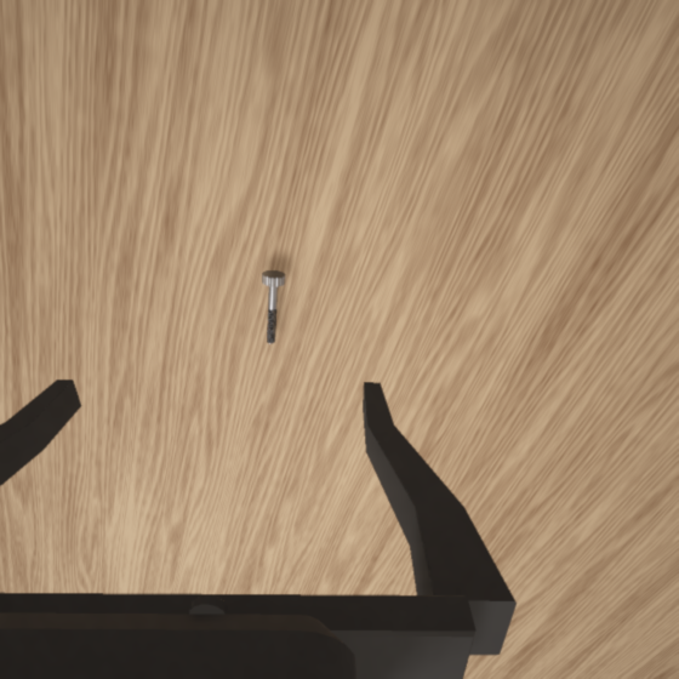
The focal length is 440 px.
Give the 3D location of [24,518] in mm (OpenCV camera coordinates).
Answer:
(-240, 137, 335)

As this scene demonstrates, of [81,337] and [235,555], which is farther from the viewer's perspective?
[235,555]

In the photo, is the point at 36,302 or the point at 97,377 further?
the point at 97,377

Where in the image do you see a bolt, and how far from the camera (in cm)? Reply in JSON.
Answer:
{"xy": [273, 283], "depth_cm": 21.7}

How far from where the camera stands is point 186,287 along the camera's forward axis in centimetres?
23.5

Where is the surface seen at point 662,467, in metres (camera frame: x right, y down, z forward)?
(0.198, 0.078, 0.268)

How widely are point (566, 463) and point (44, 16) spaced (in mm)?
350

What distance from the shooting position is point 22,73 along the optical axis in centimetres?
19.3

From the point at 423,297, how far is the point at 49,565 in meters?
0.375

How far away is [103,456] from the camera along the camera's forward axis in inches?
11.74

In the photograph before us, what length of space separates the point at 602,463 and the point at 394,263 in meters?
0.183

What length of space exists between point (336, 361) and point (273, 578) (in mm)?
209

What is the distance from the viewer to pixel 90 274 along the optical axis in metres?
0.236

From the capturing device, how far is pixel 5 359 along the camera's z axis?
266mm

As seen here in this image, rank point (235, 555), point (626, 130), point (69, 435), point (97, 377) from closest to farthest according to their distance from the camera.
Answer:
point (626, 130), point (97, 377), point (69, 435), point (235, 555)

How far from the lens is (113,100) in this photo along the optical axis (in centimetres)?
19.5

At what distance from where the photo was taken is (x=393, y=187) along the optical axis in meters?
0.204

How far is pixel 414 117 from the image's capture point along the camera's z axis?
19.0 cm
